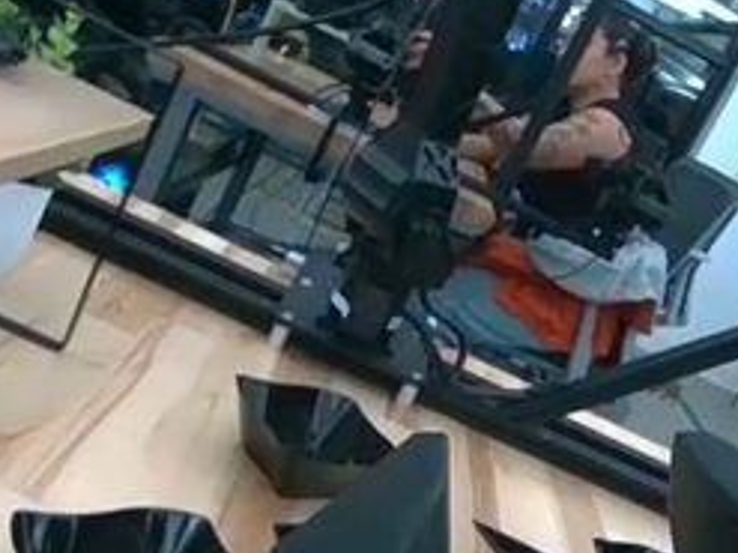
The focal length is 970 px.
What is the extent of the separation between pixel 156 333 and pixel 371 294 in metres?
0.170

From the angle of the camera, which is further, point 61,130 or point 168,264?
point 168,264

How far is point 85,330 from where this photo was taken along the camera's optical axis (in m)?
0.634

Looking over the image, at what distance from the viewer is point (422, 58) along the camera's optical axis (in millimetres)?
710

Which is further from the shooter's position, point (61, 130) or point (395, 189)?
point (395, 189)

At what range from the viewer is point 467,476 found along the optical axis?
2.232ft

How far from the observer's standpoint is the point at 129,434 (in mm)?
538

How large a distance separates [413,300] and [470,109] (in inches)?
6.26

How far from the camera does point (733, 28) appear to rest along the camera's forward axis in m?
4.199

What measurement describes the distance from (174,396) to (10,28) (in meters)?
0.236

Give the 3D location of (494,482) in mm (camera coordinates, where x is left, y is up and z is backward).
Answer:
(-92, -150, -693)

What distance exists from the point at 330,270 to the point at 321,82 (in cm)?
181.7

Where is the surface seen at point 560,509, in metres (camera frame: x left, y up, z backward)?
(-0.142, -0.172, -0.697)

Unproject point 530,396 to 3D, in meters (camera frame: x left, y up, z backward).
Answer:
(-0.134, -0.098, -0.782)

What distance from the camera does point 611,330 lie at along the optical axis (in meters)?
2.134

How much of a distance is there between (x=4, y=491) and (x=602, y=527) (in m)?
0.429

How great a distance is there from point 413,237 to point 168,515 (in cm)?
36.4

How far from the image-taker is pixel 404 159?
2.355ft

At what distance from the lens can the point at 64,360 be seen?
1.929 feet

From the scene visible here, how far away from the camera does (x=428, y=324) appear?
782 mm
